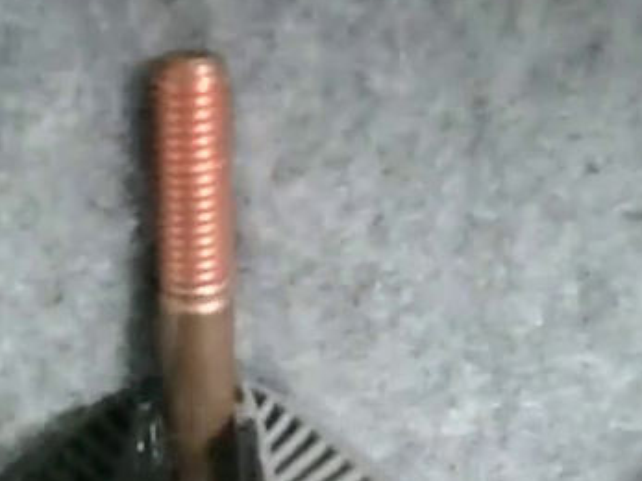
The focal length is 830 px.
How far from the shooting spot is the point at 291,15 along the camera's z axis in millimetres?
98

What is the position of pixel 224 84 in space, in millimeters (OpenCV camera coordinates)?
(-11, -18, 95)

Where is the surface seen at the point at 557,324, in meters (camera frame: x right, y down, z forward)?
(0.037, 0.013, 0.137)

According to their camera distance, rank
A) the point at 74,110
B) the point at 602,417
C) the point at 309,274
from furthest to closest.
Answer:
the point at 602,417, the point at 309,274, the point at 74,110

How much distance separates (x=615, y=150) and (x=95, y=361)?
0.079 metres

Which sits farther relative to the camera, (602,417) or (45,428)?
(602,417)

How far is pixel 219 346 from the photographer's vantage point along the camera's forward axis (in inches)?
4.21

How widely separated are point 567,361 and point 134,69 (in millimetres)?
87

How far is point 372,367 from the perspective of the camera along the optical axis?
0.418 ft

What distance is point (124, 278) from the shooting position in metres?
0.106

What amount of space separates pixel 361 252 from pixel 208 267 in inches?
0.97

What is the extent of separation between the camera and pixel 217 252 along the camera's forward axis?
102 mm

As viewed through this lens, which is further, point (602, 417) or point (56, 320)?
point (602, 417)

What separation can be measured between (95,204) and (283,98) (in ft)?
0.087

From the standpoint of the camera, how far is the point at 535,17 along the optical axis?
110mm

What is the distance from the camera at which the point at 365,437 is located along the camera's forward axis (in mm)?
134

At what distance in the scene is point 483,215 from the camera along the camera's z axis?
121 millimetres

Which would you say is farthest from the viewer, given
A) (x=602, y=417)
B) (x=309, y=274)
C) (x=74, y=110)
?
(x=602, y=417)

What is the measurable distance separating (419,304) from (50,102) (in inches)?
2.41

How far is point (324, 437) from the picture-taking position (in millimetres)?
106

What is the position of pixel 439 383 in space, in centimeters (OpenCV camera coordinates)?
(1.8, 2.3, 13.4)

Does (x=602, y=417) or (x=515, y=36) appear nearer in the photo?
(x=515, y=36)
